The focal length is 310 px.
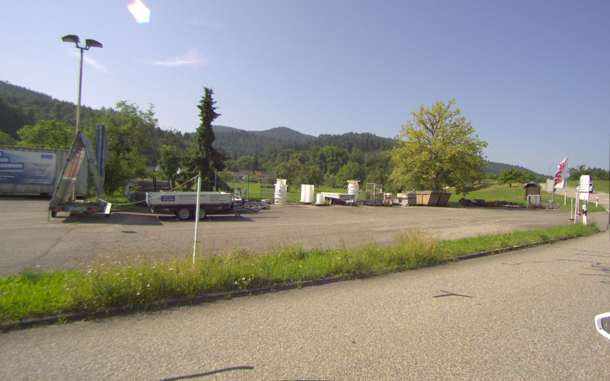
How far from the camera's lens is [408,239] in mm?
7307

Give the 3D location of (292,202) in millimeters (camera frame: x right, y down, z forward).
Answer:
(-1173, 686, 24302)

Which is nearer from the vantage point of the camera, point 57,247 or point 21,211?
point 57,247

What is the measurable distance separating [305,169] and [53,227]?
5076cm

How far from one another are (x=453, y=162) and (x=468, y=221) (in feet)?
58.2

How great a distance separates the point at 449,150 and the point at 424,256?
24.9 meters

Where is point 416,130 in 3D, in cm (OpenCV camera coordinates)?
(1063, -583, 3044)

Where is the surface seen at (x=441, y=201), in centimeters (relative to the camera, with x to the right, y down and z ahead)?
(1336, 84, 3125)

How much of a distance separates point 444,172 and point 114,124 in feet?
113

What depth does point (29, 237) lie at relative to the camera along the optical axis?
7342mm

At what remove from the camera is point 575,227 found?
1297 cm

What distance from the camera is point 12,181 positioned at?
17.1 m

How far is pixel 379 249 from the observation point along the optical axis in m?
7.27

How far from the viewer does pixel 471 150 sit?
33.2 m

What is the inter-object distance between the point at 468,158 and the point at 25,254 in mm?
34461

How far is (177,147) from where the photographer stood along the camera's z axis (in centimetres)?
3178

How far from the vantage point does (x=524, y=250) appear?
8.69m

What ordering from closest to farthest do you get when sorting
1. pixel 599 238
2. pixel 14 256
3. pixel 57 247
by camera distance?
pixel 14 256 → pixel 57 247 → pixel 599 238

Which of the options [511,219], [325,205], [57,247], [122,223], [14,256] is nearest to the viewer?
[14,256]

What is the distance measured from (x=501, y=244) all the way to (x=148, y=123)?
36.8 meters

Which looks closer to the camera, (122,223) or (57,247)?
(57,247)

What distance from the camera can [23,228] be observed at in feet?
27.3

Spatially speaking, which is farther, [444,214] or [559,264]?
[444,214]
